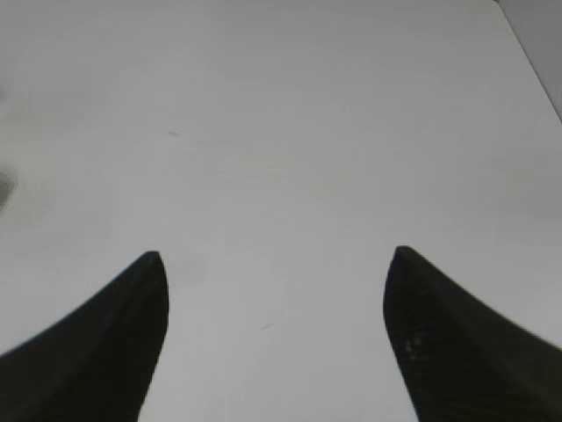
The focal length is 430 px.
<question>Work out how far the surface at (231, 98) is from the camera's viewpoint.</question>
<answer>467 mm</answer>
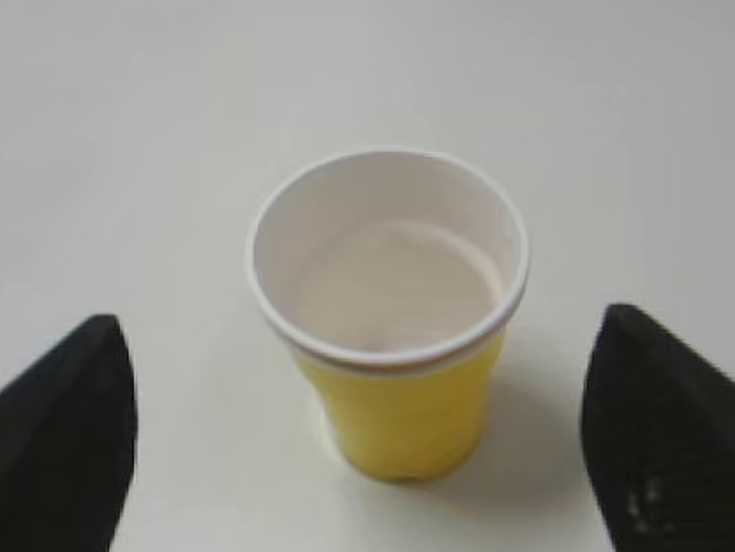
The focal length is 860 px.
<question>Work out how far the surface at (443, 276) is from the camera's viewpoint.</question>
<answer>249 mm</answer>
